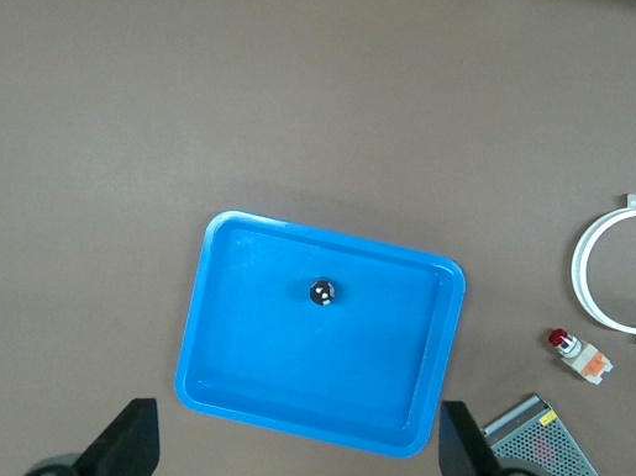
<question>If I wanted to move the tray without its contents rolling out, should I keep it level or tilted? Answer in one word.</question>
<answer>Level</answer>
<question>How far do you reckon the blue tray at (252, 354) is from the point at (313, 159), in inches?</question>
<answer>about 10.6 inches</answer>
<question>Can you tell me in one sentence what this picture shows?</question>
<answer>A blue tray with a small black round object in it sits on a plain grey-brown surface, with a white ring, a small red-tipped white item and a perforated metal box off to the right and dark gripper fingers at the bottom edge.</answer>
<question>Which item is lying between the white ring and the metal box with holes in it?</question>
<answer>A small white item with a dark red tip and an orange patch lies between them.</answer>
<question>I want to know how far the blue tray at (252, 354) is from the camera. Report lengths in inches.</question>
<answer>about 24.9 inches</answer>
